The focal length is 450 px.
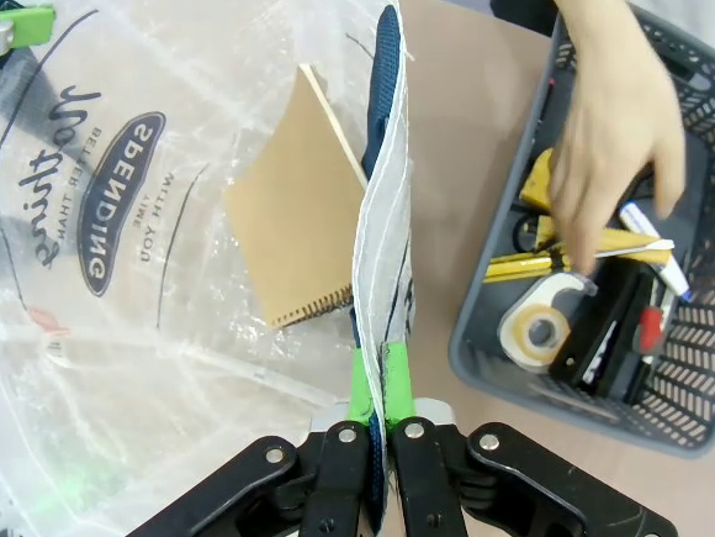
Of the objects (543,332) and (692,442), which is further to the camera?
(543,332)

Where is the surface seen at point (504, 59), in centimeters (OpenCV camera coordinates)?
(14.9, -21.3, 40.5)

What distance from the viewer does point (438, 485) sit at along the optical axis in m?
0.08

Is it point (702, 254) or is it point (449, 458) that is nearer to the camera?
point (449, 458)

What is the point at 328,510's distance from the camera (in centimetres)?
7.6

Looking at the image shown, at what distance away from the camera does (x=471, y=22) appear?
0.41m

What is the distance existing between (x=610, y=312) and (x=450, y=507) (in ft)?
1.08

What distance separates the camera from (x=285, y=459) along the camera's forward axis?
0.303ft

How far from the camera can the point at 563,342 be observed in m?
0.37

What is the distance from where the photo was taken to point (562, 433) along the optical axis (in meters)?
0.36

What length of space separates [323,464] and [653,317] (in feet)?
1.22

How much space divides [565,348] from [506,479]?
31.7 centimetres

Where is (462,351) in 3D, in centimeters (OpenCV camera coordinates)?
(7.5, 5.9, 31.2)

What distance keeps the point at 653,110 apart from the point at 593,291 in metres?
0.18

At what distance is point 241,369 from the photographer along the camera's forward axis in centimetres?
36.2

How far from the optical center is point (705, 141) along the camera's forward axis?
34.8cm
